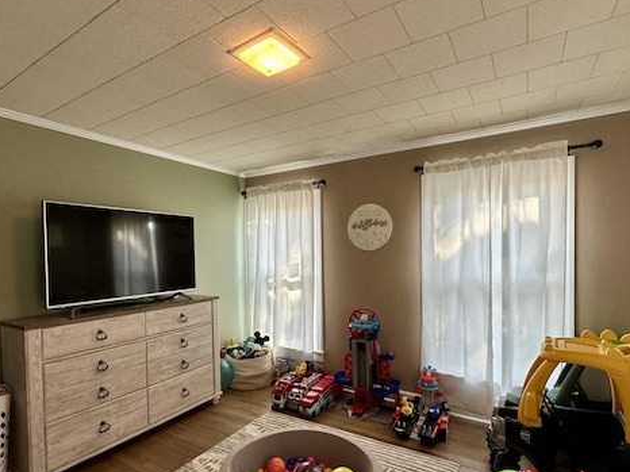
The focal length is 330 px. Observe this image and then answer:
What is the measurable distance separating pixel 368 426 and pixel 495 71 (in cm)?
264

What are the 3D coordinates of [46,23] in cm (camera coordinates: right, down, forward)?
(-112, -87, 140)

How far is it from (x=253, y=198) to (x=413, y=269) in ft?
6.71

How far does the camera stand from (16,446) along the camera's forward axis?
1842mm

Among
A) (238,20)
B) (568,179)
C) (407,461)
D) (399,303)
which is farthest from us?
(399,303)

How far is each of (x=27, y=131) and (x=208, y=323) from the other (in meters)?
1.98

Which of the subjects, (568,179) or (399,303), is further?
(399,303)

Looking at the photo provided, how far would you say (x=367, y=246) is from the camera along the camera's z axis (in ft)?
10.8

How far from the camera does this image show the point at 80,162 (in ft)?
8.54

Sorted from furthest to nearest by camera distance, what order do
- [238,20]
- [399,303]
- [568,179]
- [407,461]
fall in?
[399,303]
[568,179]
[407,461]
[238,20]

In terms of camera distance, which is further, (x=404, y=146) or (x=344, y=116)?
(x=404, y=146)

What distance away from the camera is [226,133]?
8.92 ft

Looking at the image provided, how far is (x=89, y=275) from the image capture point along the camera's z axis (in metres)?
2.32

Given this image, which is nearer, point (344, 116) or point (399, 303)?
point (344, 116)

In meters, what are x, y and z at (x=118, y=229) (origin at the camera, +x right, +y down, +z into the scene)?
(-1.55, -0.04, 2.53)

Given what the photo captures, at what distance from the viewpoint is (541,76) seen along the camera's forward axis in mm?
1974

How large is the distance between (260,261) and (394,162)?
185 centimetres

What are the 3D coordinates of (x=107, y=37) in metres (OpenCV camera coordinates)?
(-0.93, -0.87, 1.50)

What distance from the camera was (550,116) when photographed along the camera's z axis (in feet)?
8.41

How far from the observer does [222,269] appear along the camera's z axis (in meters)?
3.74

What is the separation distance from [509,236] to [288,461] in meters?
2.31

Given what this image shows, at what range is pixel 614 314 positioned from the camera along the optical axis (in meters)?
2.32

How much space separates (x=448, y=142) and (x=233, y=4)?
2.20 meters
